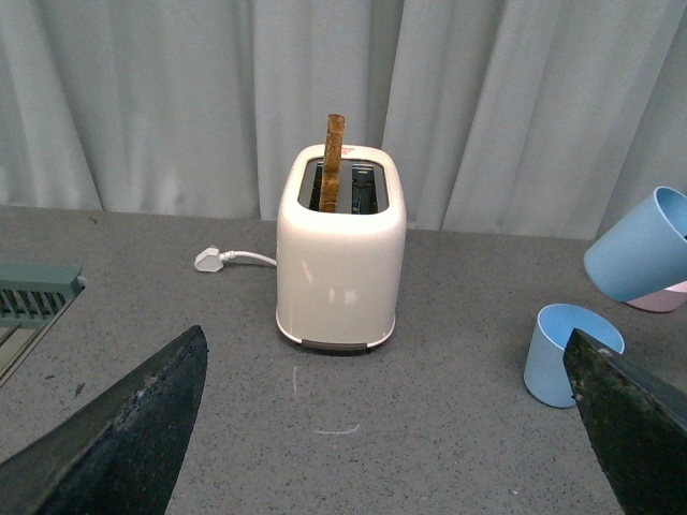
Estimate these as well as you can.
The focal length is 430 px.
Query: Work out how far point [463, 143] is from the camera's viewpoint. (Unit: cm) Return JSON.
Result: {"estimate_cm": 64.8}
Query: how far away is point [463, 143] from point [341, 180]
(Unit: cm) Return JSON.
Result: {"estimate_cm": 27.0}
Query: Can you tell how far point [163, 71] is from the camera (cm)? Return JSON.
Result: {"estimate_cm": 59.8}
